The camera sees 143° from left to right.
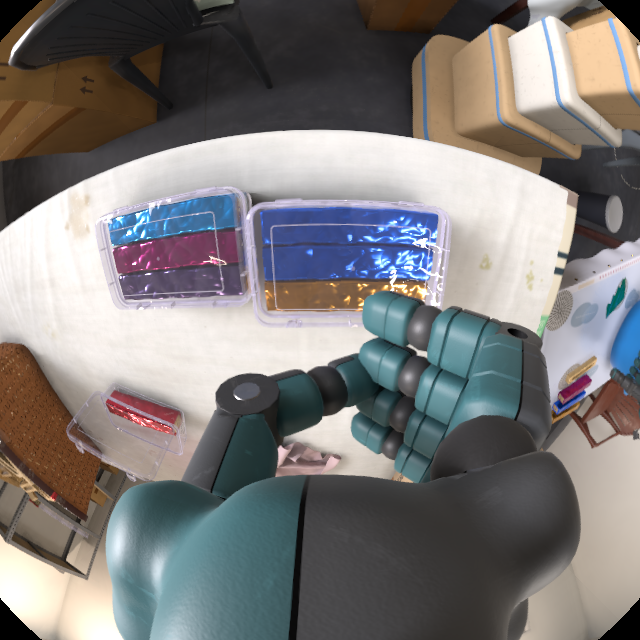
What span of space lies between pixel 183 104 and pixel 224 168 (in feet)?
3.196

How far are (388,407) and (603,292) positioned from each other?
80.0cm

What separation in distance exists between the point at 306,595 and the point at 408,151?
27.8 cm

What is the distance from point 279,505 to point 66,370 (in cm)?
65.9

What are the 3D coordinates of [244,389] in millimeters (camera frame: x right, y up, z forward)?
(-36, -33, 115)

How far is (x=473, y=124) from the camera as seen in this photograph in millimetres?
479

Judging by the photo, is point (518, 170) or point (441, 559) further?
point (518, 170)

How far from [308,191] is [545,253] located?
0.313 m

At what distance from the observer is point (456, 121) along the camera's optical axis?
553 millimetres

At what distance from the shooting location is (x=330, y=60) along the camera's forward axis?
60.5 centimetres

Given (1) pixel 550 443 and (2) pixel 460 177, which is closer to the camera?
(2) pixel 460 177

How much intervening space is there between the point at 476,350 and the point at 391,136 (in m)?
0.216

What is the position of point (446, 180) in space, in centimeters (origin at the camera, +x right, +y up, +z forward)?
(12.8, 14.2, 21.1)

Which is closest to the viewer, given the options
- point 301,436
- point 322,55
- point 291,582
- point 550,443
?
point 291,582

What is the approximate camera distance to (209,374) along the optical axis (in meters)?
0.337

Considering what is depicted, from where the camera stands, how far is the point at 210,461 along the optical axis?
74mm

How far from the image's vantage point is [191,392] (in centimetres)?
35.8

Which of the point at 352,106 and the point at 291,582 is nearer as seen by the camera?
the point at 291,582

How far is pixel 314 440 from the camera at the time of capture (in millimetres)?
408

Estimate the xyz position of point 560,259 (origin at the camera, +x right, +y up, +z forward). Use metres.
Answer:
(0.341, 0.086, 0.241)

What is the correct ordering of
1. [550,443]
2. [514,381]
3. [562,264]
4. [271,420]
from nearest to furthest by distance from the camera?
[514,381] < [271,420] < [562,264] < [550,443]

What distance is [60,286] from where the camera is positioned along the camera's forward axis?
0.870ft

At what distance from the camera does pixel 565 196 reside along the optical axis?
19.6 centimetres
